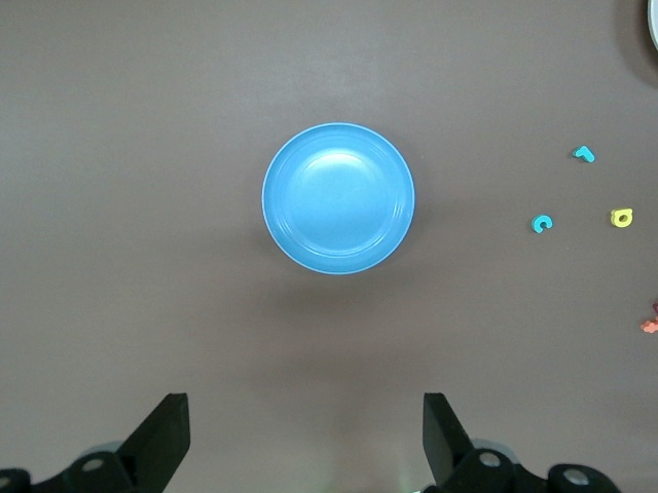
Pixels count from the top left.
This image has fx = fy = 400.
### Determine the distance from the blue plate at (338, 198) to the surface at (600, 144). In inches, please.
That's roughly 14 in.

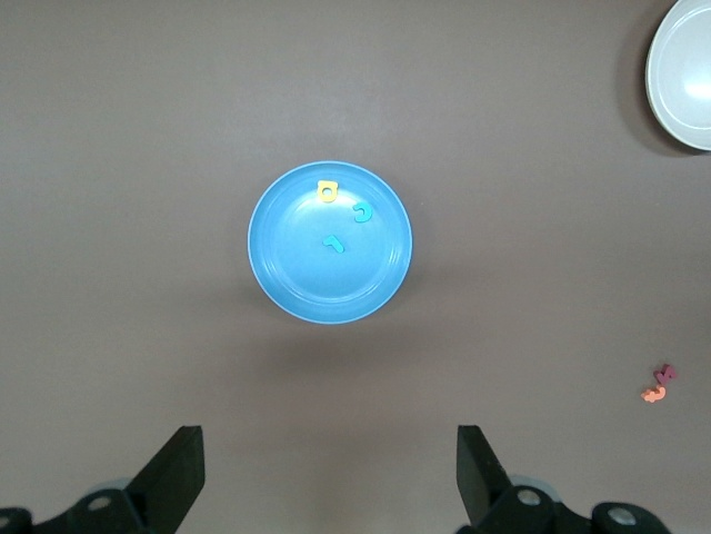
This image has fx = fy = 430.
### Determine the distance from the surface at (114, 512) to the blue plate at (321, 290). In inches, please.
That's roughly 18 in.

